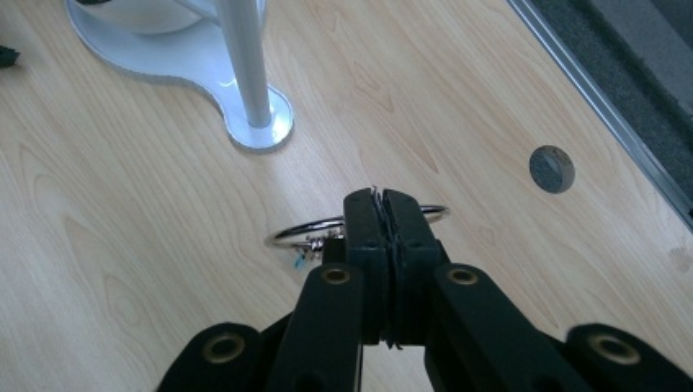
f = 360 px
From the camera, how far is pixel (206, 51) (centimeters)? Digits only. 30.8
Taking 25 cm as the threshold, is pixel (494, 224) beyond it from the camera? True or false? True
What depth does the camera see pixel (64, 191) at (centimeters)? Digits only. 27.8
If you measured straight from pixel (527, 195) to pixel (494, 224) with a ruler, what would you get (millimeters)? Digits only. 47
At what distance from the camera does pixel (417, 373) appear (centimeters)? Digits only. 29.3
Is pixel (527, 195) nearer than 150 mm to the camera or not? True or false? False
